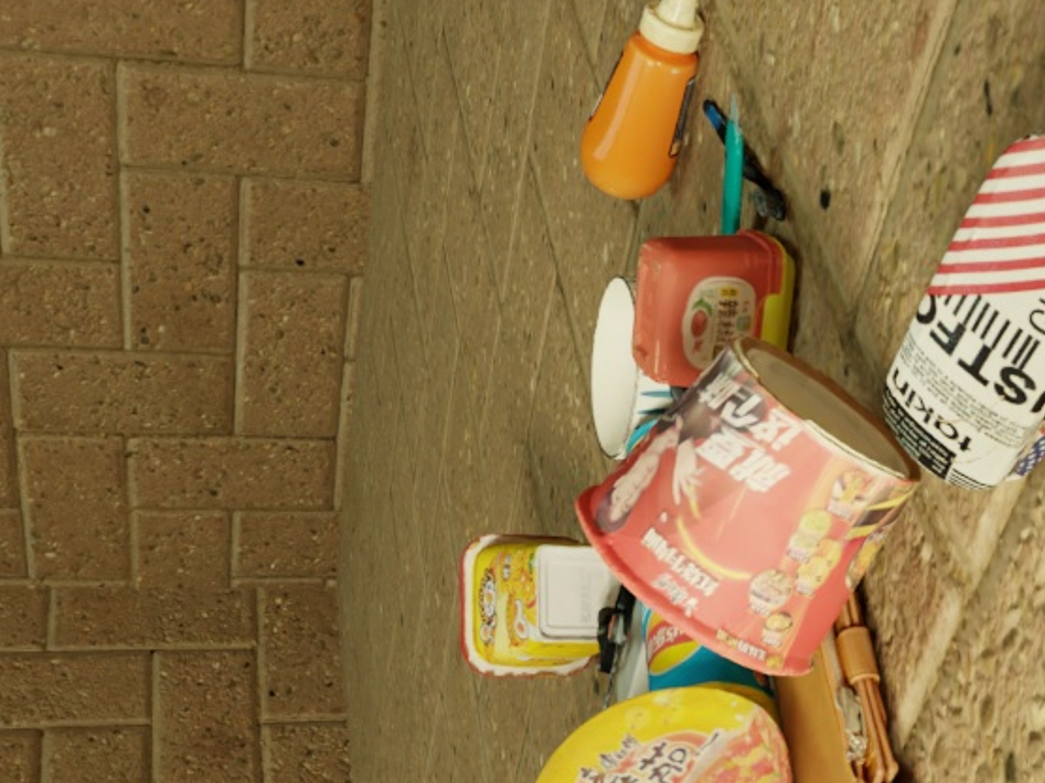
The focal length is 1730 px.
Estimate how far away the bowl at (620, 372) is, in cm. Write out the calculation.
Edge pixels: (619, 277), (614, 458)
Physical span ≈ 11.7 cm
Apparent span = sqrt((619 - 614)^2 + (458 - 277)^2) = 181 px
Depth = focal length * physical span / apparent span = 1730 * 11.7 / 181 = 111.8 cm
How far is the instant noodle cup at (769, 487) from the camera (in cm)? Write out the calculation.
Edge pixels: (846, 391), (665, 617)
Physical span ≈ 13.5 cm
Apparent span = sqrt((846 - 665)^2 + (617 - 391)^2) = 290 px
Depth = focal length * physical span / apparent span = 1730 * 13.5 / 290 = 80.5 cm
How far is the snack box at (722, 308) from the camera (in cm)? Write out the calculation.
Edge pixels: (633, 305), (793, 305)
Physical span ≈ 9.1 cm
Apparent span = 793 - 633 = 160 px
Depth = focal length * physical span / apparent span = 1730 * 9.1 / 160 = 98.4 cm
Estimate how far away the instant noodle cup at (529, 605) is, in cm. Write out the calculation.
Edge pixels: (460, 589), (619, 589)
Physical span ≈ 12.5 cm
Apparent span = 619 - 460 = 159 px
Depth = focal length * physical span / apparent span = 1730 * 12.5 / 159 = 136.0 cm
